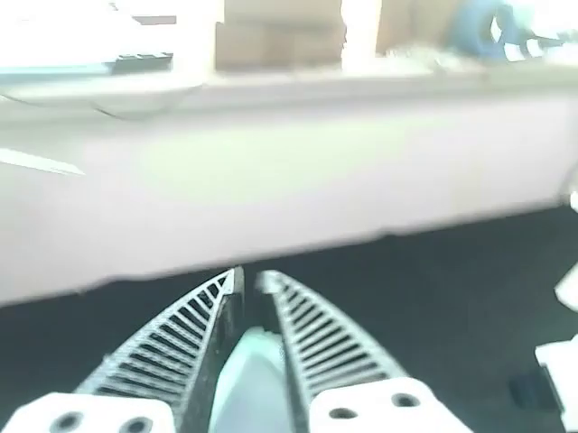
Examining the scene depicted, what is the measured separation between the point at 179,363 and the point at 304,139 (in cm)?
40.9

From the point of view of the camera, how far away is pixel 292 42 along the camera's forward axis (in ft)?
1.560

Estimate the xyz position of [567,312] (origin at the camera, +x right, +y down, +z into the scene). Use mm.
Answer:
(271, 93, 396)

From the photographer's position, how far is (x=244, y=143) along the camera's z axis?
1.522 feet

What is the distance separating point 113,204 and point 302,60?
273 mm

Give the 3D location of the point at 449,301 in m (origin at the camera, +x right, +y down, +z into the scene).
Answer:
(0.195, 0.103, 0.498)

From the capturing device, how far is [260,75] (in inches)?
18.27

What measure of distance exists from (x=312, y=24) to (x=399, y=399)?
480 mm

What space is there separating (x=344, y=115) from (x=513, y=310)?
283 millimetres

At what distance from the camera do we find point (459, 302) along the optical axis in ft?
1.598

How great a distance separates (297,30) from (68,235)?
34.7 centimetres

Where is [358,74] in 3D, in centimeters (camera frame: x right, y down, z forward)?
(7.9, -16.2, 46.5)

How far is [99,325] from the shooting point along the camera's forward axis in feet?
1.562

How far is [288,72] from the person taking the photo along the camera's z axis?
1.567 ft

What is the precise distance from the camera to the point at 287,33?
0.472m

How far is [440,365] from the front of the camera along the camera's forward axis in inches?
16.80

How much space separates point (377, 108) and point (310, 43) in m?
0.110

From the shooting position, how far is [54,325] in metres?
0.467
